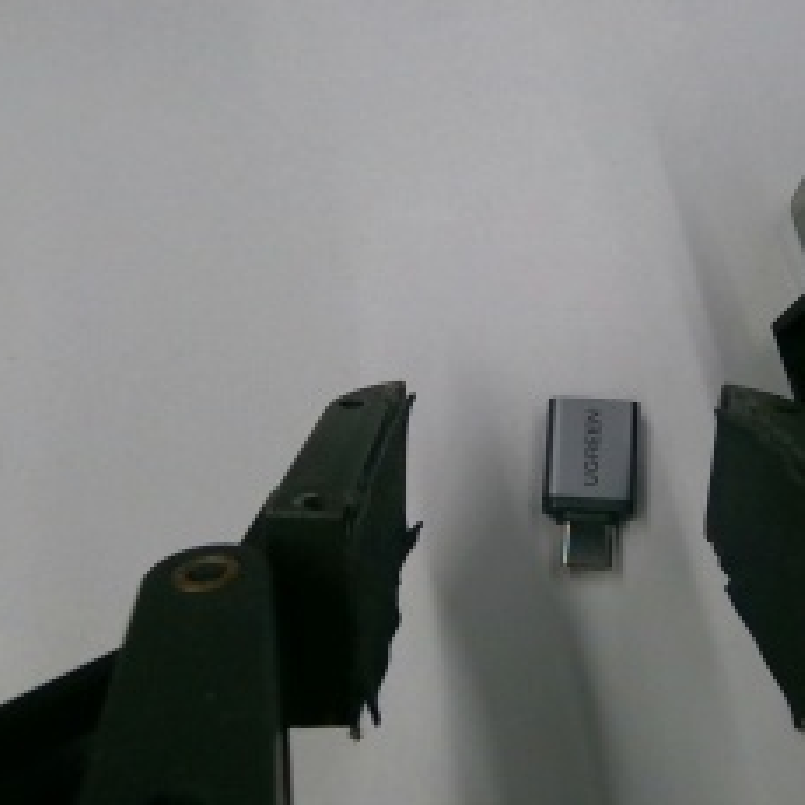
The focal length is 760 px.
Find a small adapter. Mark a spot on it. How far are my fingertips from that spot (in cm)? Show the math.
Where the fingertips would meet: at (545, 429), depth ≈ 11.2 cm
Small adapter: at (593, 425), depth ≈ 12.0 cm
Forward = object depth - fingertip depth = 12.0 - 11.2 = 0.8 cm
Right of the fingertips ≈ 0.8 cm
Down from the fingertips ≈ 0.0 cm
Straight-line distance = sqrt(forward^2 + right^2 + down^2) = sqrt(0.8^2 + 0.8^2 + 0.0^2) = 1.1 cm
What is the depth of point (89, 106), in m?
0.16
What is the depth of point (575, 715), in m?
0.12
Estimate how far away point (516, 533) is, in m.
0.12
